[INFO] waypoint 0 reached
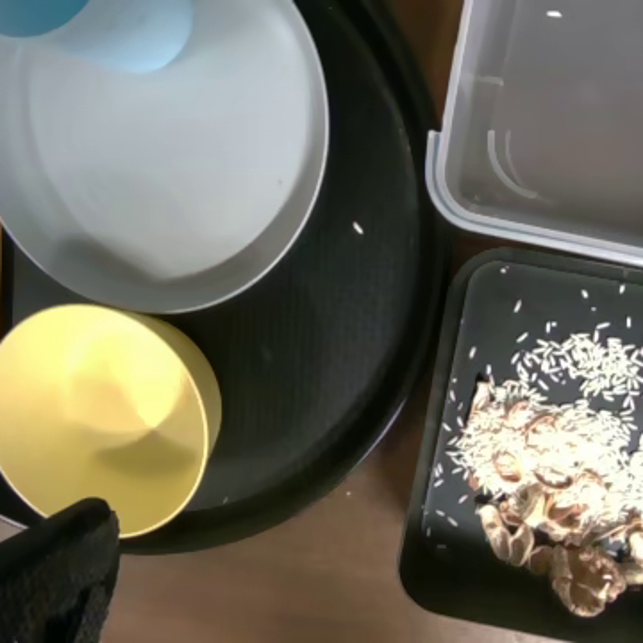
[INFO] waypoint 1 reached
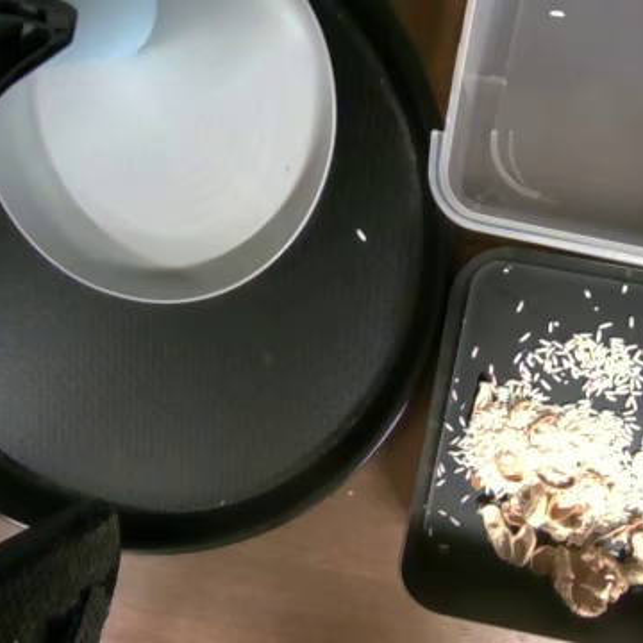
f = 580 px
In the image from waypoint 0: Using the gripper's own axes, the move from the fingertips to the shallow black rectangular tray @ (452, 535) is 3.4 cm right, 17.2 cm down and 17.2 cm forward.
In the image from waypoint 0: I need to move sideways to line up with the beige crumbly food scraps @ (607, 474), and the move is 11.4 cm right.
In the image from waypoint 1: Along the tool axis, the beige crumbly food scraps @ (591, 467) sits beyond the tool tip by 17.4 cm.
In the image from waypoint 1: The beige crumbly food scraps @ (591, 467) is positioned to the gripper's right.
